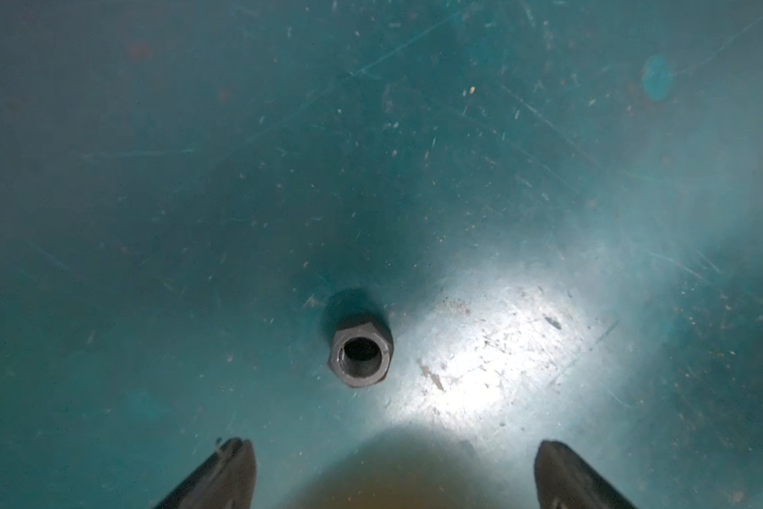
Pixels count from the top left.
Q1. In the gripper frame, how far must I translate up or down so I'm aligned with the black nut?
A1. About 0.3cm up.

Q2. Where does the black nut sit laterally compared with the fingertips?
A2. It's 1.3cm left.

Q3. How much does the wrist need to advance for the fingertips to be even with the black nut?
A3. Around 4.5cm forward.

